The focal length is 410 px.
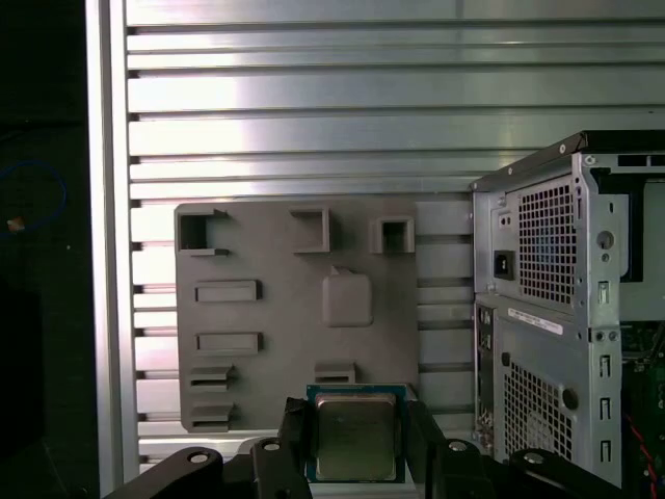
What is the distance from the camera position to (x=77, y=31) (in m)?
1.21

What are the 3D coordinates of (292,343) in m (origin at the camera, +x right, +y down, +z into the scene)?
(-0.035, 0.079, 0.374)

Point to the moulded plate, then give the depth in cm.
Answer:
(271,317), 37.3 cm

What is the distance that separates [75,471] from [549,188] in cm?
149.7

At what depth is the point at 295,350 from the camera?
0.37m

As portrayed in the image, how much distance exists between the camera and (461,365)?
38.4cm

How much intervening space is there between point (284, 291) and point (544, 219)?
0.714ft

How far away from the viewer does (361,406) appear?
0.15 metres

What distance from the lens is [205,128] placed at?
38.0cm

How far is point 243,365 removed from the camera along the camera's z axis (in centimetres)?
37.4

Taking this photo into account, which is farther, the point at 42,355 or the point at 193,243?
the point at 42,355

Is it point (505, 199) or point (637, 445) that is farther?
point (505, 199)

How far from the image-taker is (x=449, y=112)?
0.38 m

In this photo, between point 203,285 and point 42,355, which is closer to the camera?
point 203,285

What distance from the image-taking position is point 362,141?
0.38m

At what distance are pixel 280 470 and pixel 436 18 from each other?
40.6 cm

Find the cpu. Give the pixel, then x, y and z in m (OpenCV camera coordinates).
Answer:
[355, 435], at (0.009, 0.063, 0.146)

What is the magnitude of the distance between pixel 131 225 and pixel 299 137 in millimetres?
176

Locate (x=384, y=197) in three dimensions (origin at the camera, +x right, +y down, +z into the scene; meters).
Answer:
(0.050, -0.055, 0.381)
